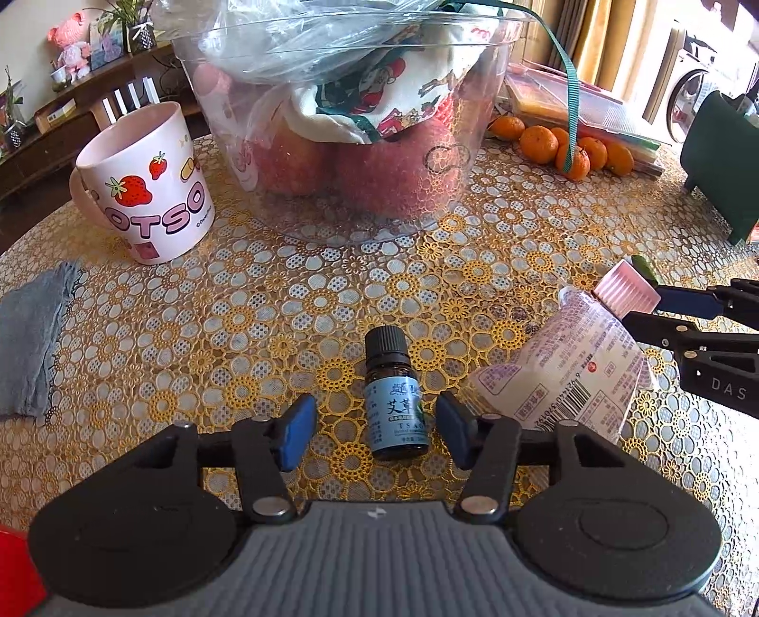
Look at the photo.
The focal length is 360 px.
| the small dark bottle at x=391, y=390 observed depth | 150mm |
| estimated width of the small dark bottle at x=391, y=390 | 24mm |
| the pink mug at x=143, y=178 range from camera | 168mm |
